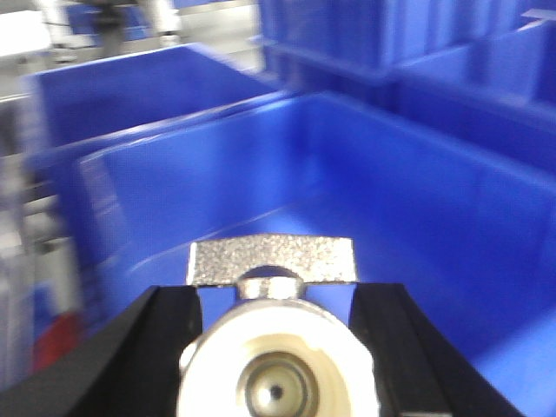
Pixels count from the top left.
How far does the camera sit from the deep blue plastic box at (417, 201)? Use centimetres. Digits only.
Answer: 47.2
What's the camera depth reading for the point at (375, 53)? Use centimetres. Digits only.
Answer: 67.6
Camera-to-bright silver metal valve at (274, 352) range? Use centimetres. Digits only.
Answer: 9.4
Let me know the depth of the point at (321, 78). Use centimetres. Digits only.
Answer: 79.1
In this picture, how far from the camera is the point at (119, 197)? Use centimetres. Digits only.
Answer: 52.3
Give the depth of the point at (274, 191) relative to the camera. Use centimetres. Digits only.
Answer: 61.7
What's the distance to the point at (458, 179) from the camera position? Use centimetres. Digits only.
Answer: 41.6
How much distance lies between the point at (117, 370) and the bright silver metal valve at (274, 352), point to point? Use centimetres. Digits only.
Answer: 3.2
